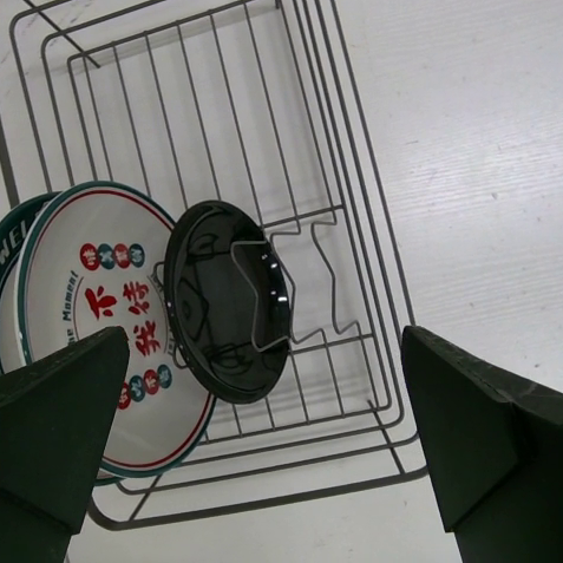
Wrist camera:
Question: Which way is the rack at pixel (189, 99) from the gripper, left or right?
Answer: Pretty sure it's left.

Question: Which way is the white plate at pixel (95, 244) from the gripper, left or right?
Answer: Pretty sure it's left.

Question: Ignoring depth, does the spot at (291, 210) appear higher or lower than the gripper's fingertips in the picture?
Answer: In the picture, the spot at (291, 210) appears higher than the gripper's fingertips.

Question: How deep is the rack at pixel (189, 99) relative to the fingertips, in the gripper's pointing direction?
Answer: The rack at pixel (189, 99): 31.0 centimetres.

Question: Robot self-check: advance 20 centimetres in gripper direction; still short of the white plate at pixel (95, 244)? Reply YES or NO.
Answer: NO

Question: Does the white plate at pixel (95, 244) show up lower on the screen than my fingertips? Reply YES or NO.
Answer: NO.

